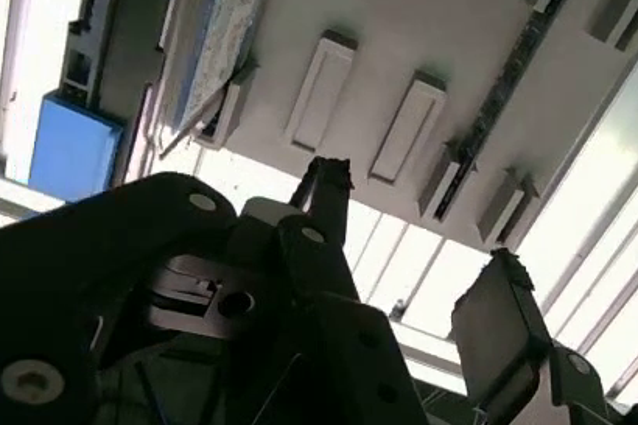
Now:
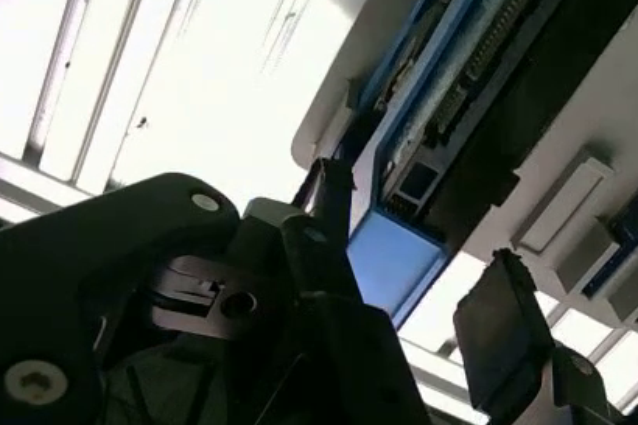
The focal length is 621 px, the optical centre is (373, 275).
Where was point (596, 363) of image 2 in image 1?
hidden
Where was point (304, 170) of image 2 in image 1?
[165, 118]
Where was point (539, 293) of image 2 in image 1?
[415, 222]
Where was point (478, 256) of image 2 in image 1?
hidden
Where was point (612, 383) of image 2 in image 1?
hidden
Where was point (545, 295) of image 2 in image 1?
[421, 223]
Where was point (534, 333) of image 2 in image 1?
on the gripper
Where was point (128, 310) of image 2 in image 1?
on the gripper
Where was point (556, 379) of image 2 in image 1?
on the gripper
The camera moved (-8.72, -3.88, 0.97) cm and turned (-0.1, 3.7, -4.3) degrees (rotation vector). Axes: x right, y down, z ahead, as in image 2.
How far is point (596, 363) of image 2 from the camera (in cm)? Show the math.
Same point in image 1: hidden, so can't triangulate
Depth by eye ≈ 36.4 cm
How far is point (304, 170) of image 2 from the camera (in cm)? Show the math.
Same point in image 1: (165, 118)
Lens distortion: small
Corrected for the turn = (165, 118) rotated by (0.1, -3.7, 4.3) degrees = (132, 96)
Shift in x = 132 - 304 = -172 px
Pixels from centre = 132 - 373 = -241 px
Depth = (focal length · move right - pixels from centre · move ahead) / shift = (621 · (-8.72) - (-241) · 0.97) / (-172) = (-5415.12 - (-233.77)) / (-172) = -5181.35 / (-172) = 30.1 cm
